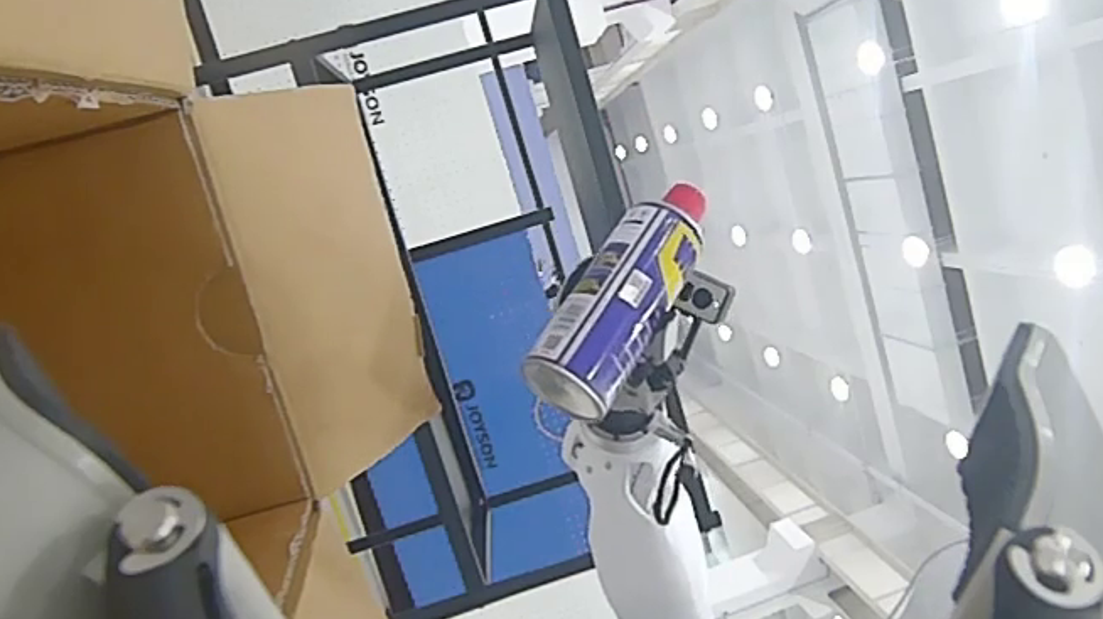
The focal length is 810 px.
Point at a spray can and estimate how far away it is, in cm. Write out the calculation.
Pixel: (607, 312)
Edge pixels: (580, 270), (662, 319)
Size in pixels = sqrt((662 - 580)**2 + (319 - 270)**2) = 96 px
Real size ~ 6.8 cm
Depth = focal length * real size / size in pixels = 810 * 6.8 / 96 = 57.4 cm
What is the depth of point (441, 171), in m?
3.028
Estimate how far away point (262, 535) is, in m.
0.417
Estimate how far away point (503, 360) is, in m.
3.194
